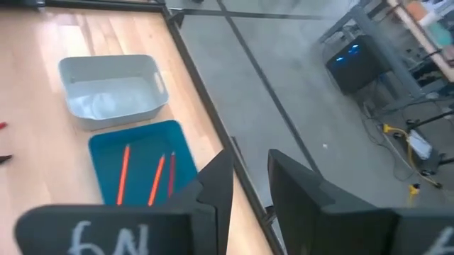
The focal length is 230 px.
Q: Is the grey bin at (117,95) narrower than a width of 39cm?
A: yes
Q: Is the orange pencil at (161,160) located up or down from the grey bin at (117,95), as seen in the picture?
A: down
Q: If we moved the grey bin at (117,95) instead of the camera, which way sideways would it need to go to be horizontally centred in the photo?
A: right
